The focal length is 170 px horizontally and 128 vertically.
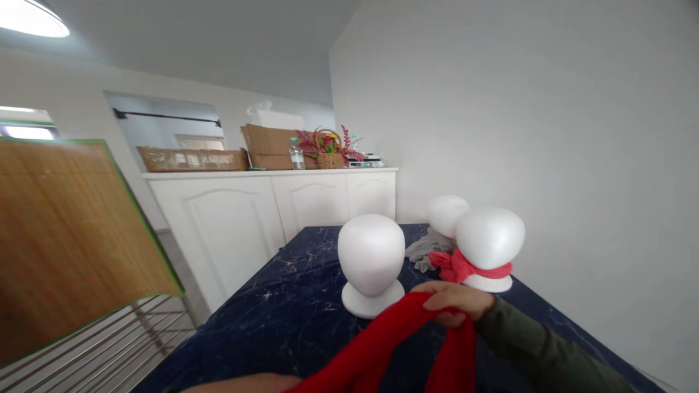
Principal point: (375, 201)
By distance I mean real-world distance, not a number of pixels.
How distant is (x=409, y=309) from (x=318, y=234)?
769mm

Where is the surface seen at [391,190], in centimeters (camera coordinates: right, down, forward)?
(12.3, -11.5, 131.9)

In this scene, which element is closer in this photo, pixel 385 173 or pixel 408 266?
pixel 408 266

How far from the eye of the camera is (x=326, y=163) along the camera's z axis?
952 mm

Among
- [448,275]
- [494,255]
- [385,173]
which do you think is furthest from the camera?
[385,173]

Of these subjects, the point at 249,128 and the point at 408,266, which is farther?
the point at 249,128

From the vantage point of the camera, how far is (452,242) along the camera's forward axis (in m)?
0.613

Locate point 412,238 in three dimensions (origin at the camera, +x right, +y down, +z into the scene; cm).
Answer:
(17.4, 22.9, 81.4)

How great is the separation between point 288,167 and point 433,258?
2.964 feet

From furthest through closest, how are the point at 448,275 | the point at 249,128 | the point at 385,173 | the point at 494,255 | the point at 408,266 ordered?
1. the point at 385,173
2. the point at 249,128
3. the point at 408,266
4. the point at 448,275
5. the point at 494,255

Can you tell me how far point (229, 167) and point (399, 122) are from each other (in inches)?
72.36

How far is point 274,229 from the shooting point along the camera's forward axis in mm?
950

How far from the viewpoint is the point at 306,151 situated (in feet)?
3.305

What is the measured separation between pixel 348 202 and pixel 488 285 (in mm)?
889

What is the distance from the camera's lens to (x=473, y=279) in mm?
477

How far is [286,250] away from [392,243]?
1.840 ft

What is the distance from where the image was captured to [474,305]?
23.0cm

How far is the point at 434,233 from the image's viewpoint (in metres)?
0.673

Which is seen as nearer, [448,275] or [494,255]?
[494,255]

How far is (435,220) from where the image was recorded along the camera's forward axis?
0.660 meters

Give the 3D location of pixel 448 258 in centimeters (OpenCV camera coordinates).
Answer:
(21.7, 22.6, 51.4)

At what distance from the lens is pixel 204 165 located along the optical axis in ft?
2.397

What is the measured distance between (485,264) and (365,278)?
1.029ft
